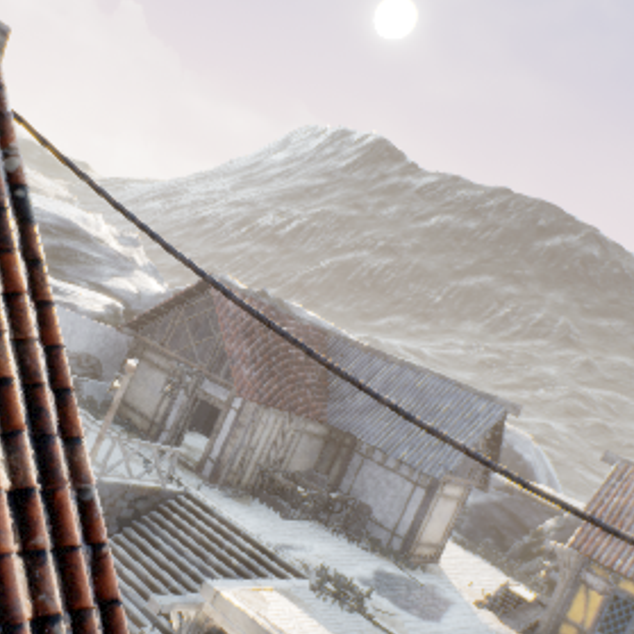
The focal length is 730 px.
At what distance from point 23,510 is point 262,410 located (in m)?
20.7

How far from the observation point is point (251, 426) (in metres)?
22.8

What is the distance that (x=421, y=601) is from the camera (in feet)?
69.2

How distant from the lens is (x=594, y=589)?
72.1ft

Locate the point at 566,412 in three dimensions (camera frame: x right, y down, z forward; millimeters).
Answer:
(24982, 10029, 84913)

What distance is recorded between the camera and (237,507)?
2126 cm

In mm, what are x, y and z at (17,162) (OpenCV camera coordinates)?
(-1487, -767, 3346)

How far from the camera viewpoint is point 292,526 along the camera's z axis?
22270mm

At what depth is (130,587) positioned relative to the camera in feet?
56.7

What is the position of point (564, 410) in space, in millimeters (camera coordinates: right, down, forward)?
(24847, 9828, 85201)

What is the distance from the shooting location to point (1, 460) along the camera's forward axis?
2.50 m

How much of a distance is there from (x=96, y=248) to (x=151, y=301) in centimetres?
486

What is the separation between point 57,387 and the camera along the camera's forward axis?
2.97 metres

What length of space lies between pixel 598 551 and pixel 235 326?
1198cm

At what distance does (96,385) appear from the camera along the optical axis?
81.0 ft

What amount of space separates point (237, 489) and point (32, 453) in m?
21.0

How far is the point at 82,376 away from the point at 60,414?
23.1 meters
